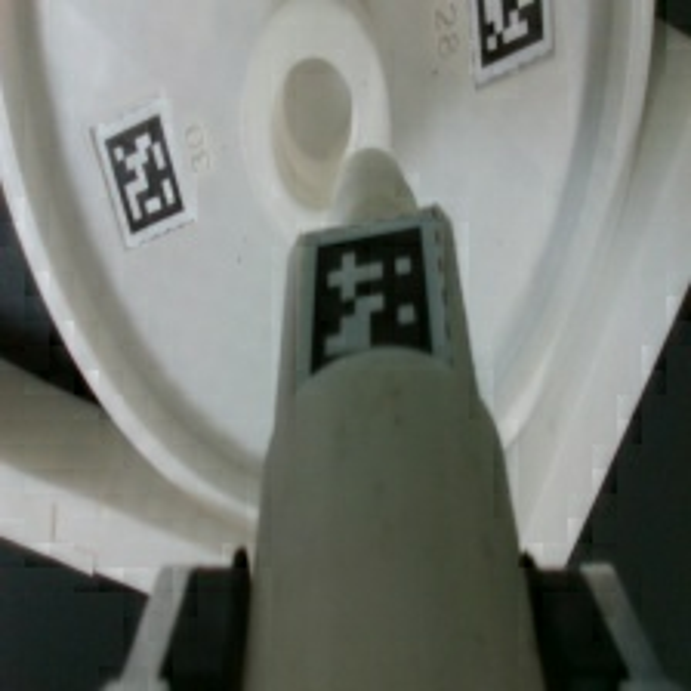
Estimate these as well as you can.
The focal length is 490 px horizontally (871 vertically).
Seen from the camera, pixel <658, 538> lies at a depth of 23 cm.
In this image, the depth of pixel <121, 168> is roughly 17 cm.
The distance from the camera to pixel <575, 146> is 17 cm.
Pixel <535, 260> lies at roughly 18 cm from the camera.
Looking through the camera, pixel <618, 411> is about 17 cm away.
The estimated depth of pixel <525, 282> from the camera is 18 cm.
